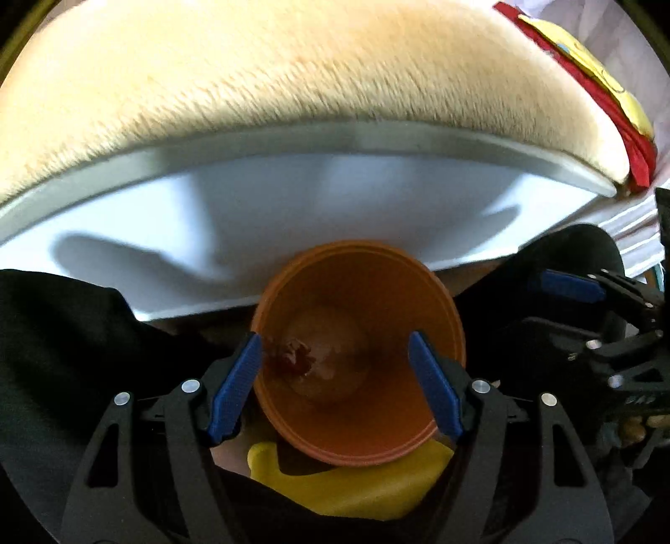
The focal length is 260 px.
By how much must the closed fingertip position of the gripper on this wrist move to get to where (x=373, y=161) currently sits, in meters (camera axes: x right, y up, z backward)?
(0.022, 0.103, -0.017)

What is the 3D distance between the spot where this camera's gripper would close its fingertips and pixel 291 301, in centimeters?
18.4

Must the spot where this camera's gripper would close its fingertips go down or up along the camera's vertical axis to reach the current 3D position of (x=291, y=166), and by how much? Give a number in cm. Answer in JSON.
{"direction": "up", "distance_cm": 9.5}

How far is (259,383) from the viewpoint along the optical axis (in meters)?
0.20

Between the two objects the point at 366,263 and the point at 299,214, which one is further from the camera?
the point at 366,263

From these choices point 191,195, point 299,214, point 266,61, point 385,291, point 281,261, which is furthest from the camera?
point 385,291

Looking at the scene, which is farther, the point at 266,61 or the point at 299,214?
the point at 299,214

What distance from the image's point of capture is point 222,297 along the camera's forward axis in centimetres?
34.7

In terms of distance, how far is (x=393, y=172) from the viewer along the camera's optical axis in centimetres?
16.3

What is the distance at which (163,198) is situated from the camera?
4.89 inches

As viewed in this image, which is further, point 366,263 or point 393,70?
point 366,263

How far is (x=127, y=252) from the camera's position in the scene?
16.3cm

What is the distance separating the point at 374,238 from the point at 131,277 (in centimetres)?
26.9

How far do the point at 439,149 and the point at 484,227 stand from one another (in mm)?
261

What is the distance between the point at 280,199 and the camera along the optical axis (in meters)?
0.17

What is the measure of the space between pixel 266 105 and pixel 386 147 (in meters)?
0.06

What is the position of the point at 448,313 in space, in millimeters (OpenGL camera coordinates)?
(128, -48, -277)

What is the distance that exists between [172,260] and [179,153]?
16.5 centimetres

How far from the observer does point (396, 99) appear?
7.3 centimetres

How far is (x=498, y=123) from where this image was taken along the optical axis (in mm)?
90

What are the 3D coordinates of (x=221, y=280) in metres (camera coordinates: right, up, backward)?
(-0.138, -0.011, -0.287)

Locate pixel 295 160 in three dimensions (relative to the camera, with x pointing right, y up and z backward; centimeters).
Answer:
(-2.3, 6.2, -13.2)

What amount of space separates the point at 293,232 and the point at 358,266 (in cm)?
10.8

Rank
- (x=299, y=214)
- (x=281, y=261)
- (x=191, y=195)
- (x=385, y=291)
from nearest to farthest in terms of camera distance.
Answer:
(x=191, y=195), (x=299, y=214), (x=281, y=261), (x=385, y=291)

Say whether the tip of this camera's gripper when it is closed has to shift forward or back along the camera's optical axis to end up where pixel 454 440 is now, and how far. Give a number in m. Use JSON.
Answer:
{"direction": "back", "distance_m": 0.073}

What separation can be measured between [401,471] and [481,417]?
238mm

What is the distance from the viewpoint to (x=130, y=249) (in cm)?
15.9
